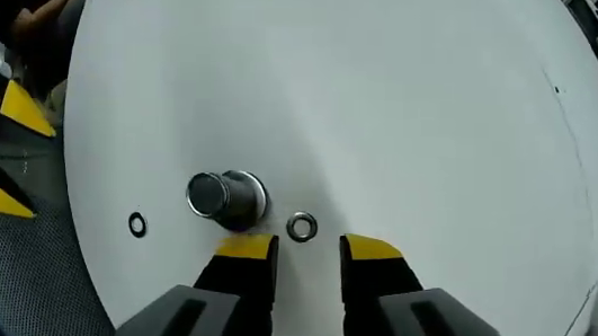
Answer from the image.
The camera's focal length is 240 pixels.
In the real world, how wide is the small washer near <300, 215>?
I'd put it at 2.0cm.
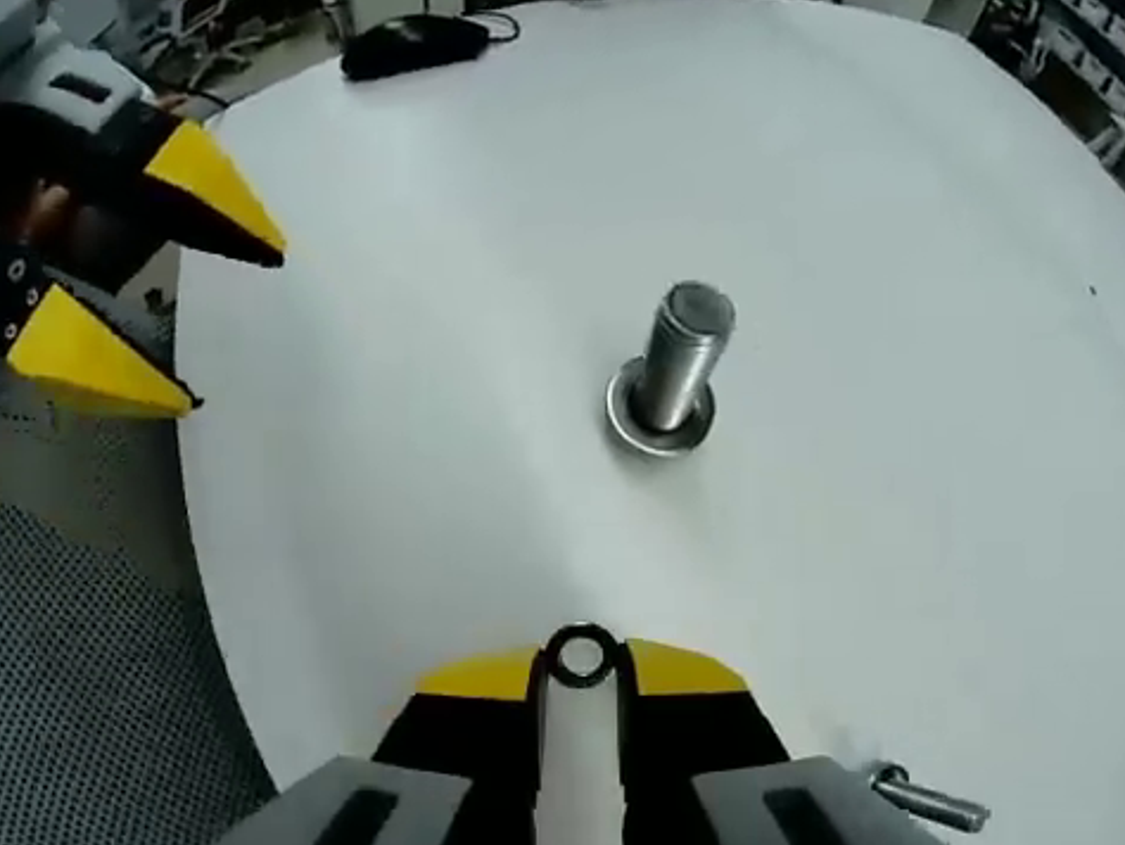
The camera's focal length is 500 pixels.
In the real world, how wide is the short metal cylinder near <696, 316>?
I'd put it at 1.8cm.
